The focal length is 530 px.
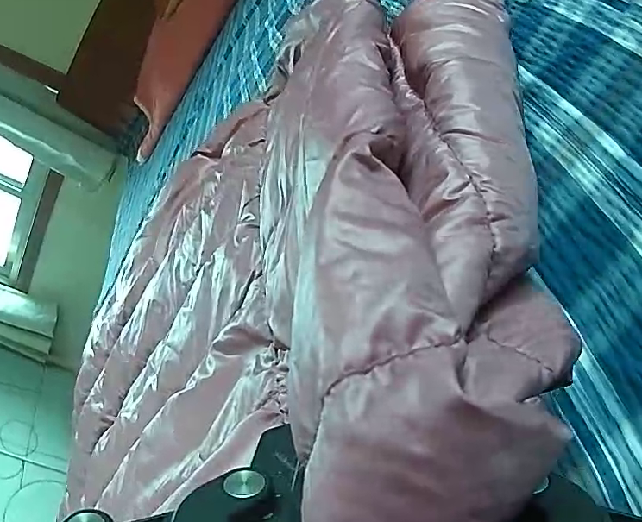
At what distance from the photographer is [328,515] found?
67 mm

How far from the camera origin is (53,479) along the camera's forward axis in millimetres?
2147

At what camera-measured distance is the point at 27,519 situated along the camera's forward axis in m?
1.908

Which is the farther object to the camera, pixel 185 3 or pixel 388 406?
pixel 185 3

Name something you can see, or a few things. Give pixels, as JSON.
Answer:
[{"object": "pink jacket", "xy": [380, 223]}]

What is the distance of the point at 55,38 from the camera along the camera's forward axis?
172.1 cm

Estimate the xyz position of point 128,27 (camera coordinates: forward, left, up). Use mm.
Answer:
(1664, 701, 809)

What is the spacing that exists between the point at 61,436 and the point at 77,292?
2.389 ft

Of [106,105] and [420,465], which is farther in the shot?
[106,105]

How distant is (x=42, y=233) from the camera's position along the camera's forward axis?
7.246ft

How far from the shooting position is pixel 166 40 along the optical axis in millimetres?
1381

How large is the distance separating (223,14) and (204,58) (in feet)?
0.418

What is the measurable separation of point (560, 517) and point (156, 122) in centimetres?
148.6

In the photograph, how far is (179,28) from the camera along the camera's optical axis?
1.317 m

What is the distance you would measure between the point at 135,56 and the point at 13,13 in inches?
22.81

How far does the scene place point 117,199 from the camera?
212.3 centimetres

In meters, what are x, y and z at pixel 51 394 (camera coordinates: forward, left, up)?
(2.453, 1.416, -0.688)

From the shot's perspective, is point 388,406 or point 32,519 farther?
point 32,519
